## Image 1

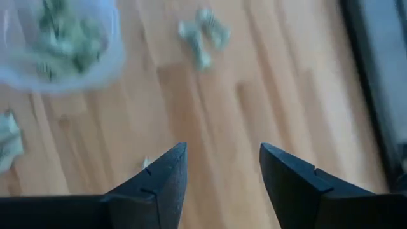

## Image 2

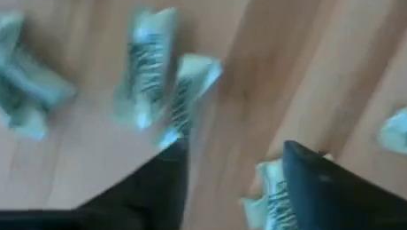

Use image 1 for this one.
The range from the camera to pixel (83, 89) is 0.240 m.
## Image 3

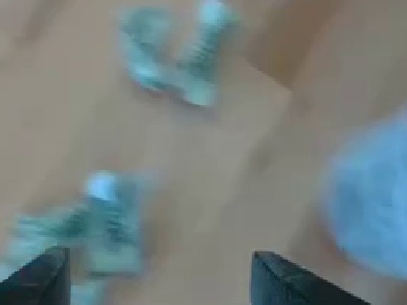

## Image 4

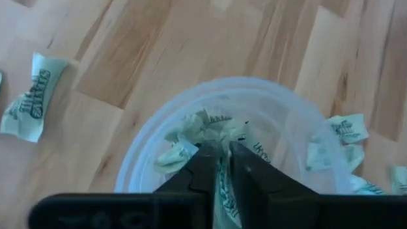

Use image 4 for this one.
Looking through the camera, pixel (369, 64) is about 0.224 m away.
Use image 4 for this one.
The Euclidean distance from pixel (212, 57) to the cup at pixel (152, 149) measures 0.093 m.
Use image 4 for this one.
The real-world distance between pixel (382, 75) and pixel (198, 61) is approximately 0.204 m.
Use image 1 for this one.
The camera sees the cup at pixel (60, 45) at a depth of 0.235 m.
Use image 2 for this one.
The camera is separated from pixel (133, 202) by 0.063 m.
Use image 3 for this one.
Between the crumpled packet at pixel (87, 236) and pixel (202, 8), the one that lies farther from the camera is pixel (202, 8).
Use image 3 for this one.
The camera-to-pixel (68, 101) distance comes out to 0.264 m.
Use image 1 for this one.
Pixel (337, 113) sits 0.293 m from the camera.
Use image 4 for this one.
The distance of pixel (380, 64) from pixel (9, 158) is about 0.346 m.
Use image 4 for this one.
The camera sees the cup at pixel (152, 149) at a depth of 0.160 m.
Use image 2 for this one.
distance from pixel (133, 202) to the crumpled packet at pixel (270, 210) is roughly 0.122 m
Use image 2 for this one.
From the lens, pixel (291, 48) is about 0.151 m away.
